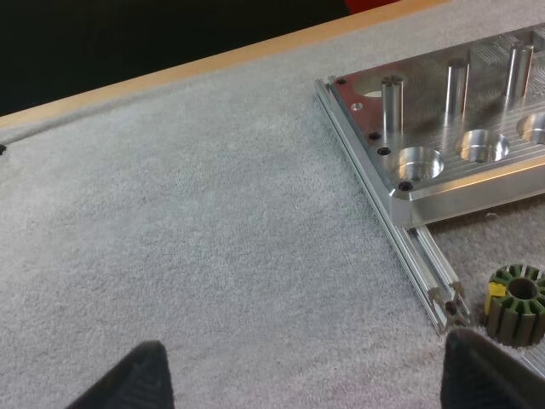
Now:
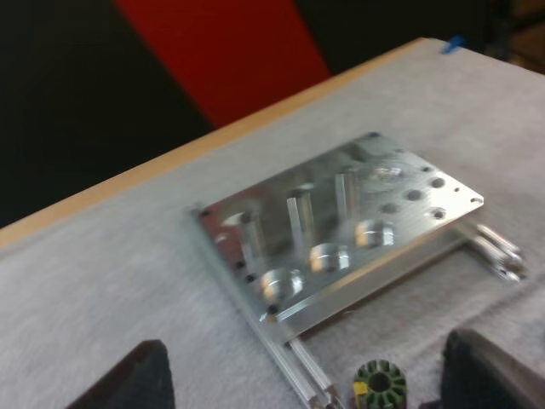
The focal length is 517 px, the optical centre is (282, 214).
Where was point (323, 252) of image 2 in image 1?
[474, 141]
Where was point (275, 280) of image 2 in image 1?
[411, 161]
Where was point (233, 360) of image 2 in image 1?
[347, 237]
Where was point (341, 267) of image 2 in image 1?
[496, 158]
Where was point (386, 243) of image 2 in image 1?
out of view
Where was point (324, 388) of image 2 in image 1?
[448, 282]
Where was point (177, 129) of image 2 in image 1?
[317, 15]
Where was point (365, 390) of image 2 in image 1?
[503, 293]
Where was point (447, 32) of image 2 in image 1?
out of view
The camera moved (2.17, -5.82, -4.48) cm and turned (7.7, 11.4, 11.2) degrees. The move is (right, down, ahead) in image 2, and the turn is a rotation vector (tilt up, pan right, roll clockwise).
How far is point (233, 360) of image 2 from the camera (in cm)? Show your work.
In image 1: (347, 237)
Lens distortion: small
Corrected for the turn = (347, 237) rotated by (-7.7, -11.4, -11.2) degrees = (255, 304)
Parallax in y = 304 − 360 = -56 px
Pixels from centre = 304 − 214 = 90 px
Depth = (focal length × move down − pixels from centre × move ahead) ÷ parallax = (517 × (-5.82) − 90 × (-4.48)) ÷ (-56) = (-3008.94 − (-403.2)) ÷ (-56) = -2605.74 ÷ (-56) = 46.5 cm
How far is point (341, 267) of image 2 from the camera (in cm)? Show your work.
In image 1: (496, 158)
Lens distortion: small
Corrected for the turn = (496, 158) rotated by (-7.7, -11.4, -11.2) degrees = (375, 201)
Parallax in y = 201 − 267 = -66 px
Pixels from centre = 201 − 214 = -13 px
Depth = (focal length × move down − pixels from centre × move ahead) ÷ parallax = (517 × (-5.82) − (-13) × (-4.48)) ÷ (-66) = (-3008.94 − 58.24) ÷ (-66) = -3067.18 ÷ (-66) = 46.5 cm
